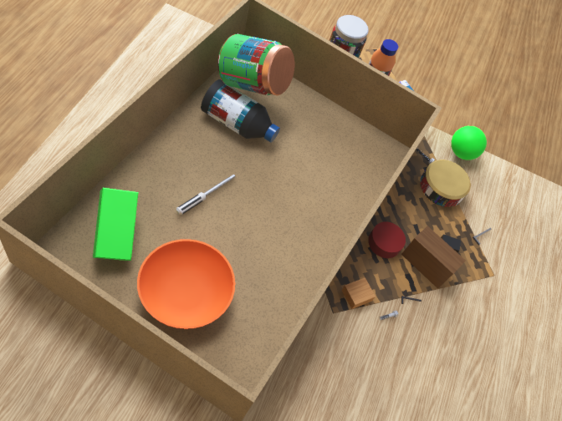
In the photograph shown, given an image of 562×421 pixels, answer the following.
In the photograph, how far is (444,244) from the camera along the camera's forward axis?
0.951 m

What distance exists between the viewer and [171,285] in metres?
0.879

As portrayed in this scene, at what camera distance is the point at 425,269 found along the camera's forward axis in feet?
3.184

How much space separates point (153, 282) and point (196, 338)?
103 millimetres

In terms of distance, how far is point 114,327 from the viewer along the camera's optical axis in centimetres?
79.9

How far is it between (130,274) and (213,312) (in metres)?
0.139

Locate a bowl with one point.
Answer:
(186, 283)

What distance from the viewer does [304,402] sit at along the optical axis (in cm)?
83.9

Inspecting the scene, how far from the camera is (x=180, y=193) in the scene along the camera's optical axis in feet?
3.175

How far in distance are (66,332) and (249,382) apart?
262 mm

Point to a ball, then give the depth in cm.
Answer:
(468, 143), 108.6 cm

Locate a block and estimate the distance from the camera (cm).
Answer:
(115, 225), 85.7 cm

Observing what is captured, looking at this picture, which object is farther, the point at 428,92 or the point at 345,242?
the point at 428,92

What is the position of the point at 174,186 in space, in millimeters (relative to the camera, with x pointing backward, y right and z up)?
(-972, -174, 39)

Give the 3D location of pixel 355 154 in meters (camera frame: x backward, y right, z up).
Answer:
(-1.083, 0.135, 0.103)

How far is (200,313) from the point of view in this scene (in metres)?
0.863

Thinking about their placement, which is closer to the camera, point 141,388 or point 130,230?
point 141,388

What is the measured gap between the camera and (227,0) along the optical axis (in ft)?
7.009

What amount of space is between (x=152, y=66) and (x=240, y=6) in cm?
19.7

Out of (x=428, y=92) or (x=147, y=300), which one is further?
(x=428, y=92)
